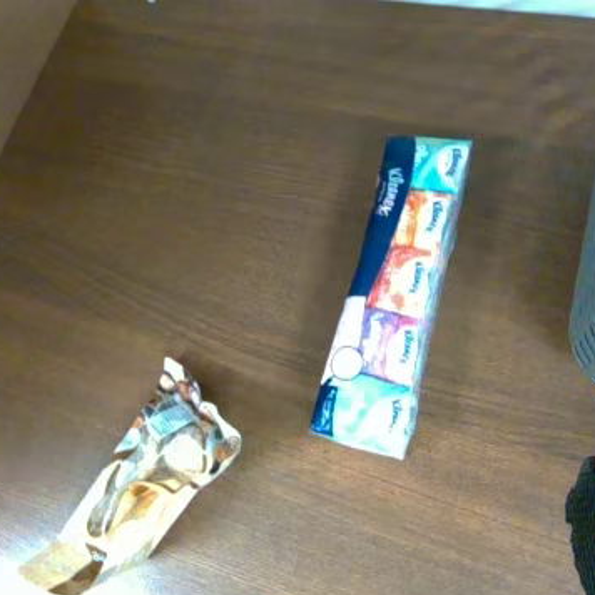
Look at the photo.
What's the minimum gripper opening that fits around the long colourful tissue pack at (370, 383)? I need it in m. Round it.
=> Around 0.07 metres
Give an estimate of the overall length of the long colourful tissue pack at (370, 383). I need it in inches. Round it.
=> Around 10 inches
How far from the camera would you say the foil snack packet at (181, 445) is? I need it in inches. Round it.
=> Around 17 inches
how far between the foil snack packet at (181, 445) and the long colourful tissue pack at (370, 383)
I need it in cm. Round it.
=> Around 16 centimetres
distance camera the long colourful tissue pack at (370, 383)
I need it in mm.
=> Around 414 millimetres
